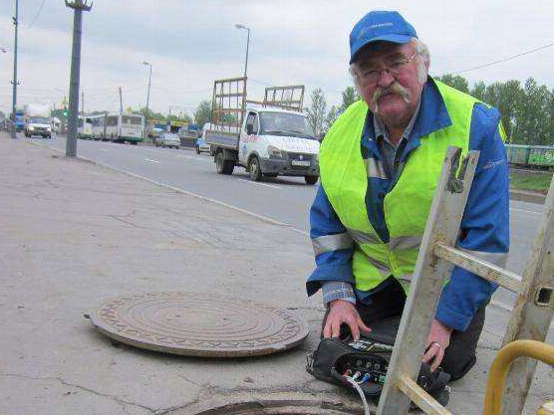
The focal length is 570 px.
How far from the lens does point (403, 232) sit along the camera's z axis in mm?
2552

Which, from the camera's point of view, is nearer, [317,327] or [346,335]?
[346,335]

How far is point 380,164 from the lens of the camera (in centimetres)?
269

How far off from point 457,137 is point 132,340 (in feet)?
5.81

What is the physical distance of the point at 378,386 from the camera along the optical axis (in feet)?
7.97

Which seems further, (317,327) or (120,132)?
(120,132)

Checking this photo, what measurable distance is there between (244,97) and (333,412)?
1803 cm

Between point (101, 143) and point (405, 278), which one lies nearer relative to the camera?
point (405, 278)

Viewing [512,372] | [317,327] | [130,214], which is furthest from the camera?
[130,214]

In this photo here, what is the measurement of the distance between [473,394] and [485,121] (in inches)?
49.7

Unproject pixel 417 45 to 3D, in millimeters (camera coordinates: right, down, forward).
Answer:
(612, -705, 2473)

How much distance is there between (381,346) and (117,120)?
51.7 meters

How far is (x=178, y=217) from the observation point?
7.51 m

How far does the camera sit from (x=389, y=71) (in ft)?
8.02

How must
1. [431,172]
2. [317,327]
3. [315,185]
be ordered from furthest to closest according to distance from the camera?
[315,185]
[317,327]
[431,172]

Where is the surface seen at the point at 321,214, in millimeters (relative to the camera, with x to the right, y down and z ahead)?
(233, 36, 2992)

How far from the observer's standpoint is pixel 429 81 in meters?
2.66

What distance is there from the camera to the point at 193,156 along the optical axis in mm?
30426

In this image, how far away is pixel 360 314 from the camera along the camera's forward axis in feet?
9.58

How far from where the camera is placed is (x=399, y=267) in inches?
106

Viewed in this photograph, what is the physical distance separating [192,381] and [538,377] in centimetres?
177

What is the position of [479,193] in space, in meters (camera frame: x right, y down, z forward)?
(0.87, -0.06, 2.42)

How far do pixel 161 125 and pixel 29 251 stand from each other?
200ft
